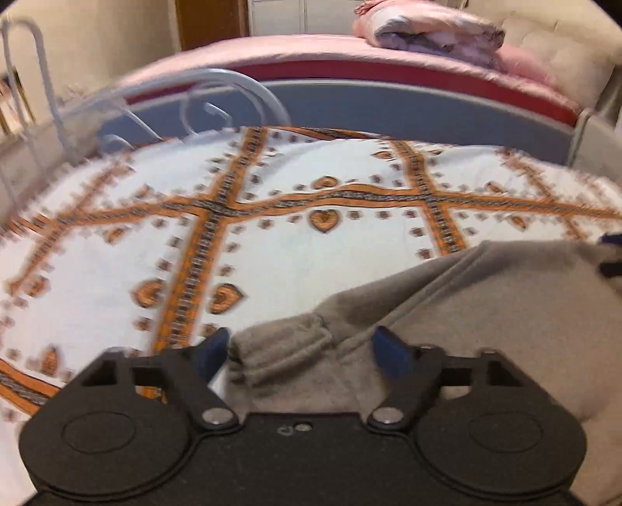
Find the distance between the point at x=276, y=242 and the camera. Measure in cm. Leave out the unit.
22.3
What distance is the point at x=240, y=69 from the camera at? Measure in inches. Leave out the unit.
29.6
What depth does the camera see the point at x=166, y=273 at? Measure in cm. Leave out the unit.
20.4
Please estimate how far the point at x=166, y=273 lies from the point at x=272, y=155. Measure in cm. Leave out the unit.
19.2
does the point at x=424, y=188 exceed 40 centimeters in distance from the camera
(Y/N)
N
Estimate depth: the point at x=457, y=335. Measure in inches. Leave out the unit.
5.7
